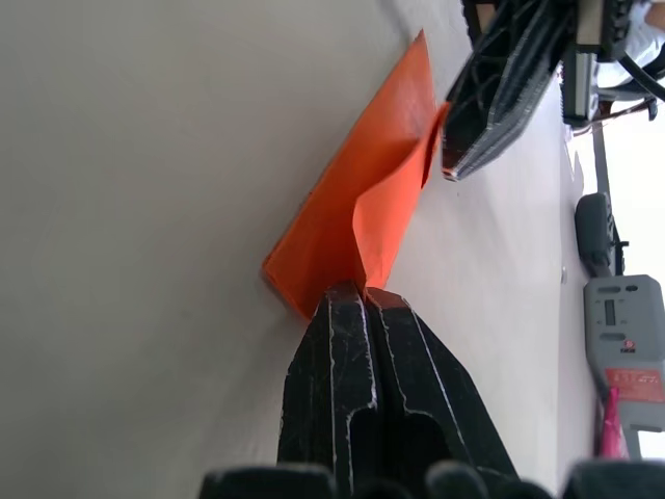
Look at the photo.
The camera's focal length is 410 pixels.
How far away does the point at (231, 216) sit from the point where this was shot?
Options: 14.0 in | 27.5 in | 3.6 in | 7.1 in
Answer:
3.6 in
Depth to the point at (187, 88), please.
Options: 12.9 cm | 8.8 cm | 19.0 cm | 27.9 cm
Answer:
8.8 cm
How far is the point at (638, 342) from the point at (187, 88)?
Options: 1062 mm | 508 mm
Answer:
508 mm
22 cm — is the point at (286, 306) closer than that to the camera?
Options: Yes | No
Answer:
Yes
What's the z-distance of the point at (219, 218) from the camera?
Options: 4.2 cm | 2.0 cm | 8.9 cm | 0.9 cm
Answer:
8.9 cm
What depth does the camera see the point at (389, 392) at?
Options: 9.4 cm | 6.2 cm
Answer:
6.2 cm
